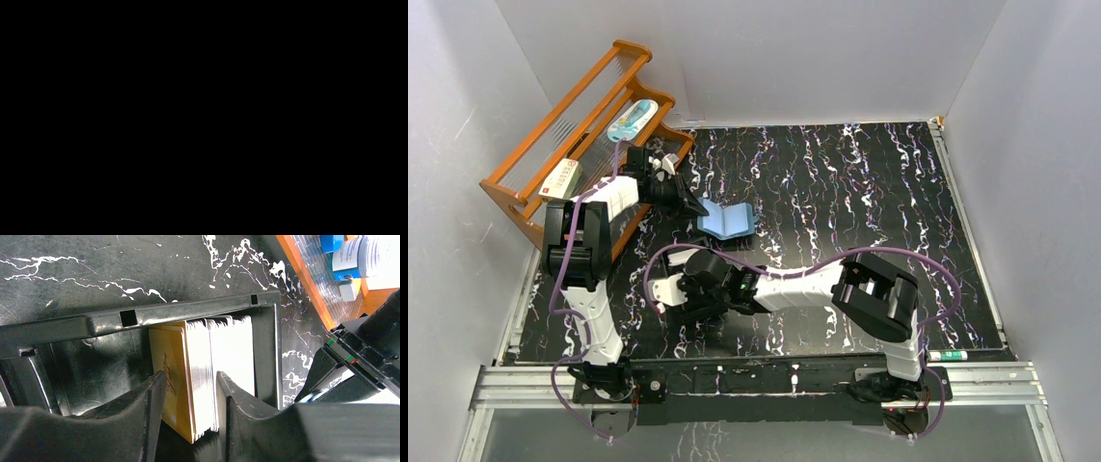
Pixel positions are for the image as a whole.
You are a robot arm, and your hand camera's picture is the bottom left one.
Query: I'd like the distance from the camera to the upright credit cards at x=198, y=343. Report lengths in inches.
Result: 5.5 inches.
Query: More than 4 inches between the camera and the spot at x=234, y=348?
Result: Yes.
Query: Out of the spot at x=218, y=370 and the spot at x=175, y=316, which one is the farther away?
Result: The spot at x=218, y=370.
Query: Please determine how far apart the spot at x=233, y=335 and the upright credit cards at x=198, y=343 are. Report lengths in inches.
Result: 1.4 inches.
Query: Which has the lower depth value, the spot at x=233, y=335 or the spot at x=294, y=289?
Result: The spot at x=233, y=335.
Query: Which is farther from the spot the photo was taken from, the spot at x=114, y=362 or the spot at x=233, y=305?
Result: The spot at x=114, y=362.
